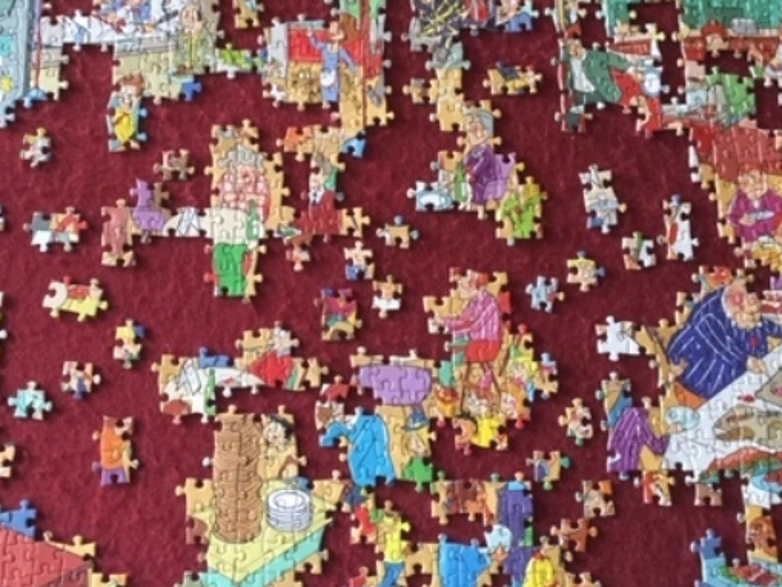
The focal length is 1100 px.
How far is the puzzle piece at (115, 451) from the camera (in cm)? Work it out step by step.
Endpoints: (108, 416), (108, 485)
True span ≈ 4.3 cm
Span in pixels = 485 - 416 = 69 px
Distance = focal length * true span / span in pixels = 1100 * 4.3 / 69 = 68.6 cm
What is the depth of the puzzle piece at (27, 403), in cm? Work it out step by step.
Endpoints: (14, 417), (45, 392)
True span ≈ 2.5 cm
Span in pixels = sqrt((45 - 14)^2 + (417 - 392)^2) = 40 px
Distance = focal length * true span / span in pixels = 1100 * 2.5 / 40 = 68.8 cm
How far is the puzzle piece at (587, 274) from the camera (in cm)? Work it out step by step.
Endpoints: (567, 260), (597, 285)
True span ≈ 2.6 cm
Span in pixels = sqrt((597 - 567)^2 + (285 - 260)^2) = 39 px
Distance = focal length * true span / span in pixels = 1100 * 2.6 / 39 = 73.3 cm
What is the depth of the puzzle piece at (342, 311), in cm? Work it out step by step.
Endpoints: (340, 289), (339, 340)
True span ≈ 3.3 cm
Span in pixels = sqrt((340 - 339)^2 + (340 - 289)^2) = 51 px
Distance = focal length * true span / span in pixels = 1100 * 3.3 / 51 = 71.2 cm
